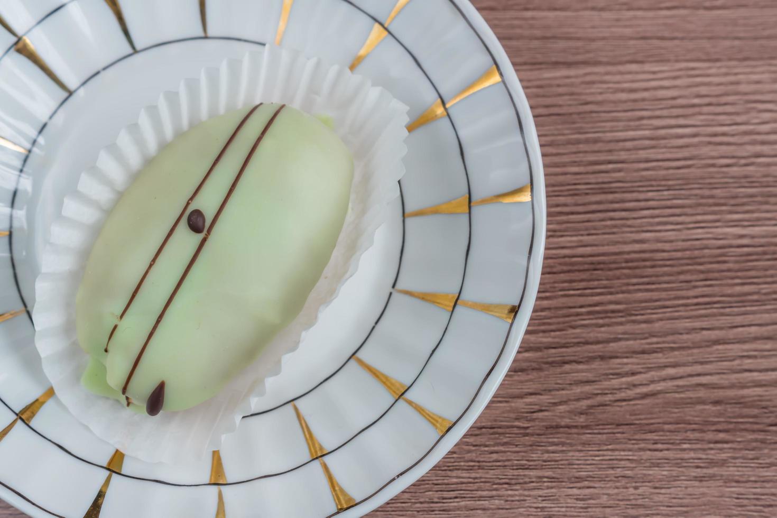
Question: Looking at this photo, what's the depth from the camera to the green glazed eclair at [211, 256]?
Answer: ~0.140 m.

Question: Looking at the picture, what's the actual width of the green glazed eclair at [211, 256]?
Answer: ~0.046 m.

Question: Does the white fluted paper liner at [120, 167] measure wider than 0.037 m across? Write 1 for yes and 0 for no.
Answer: 1

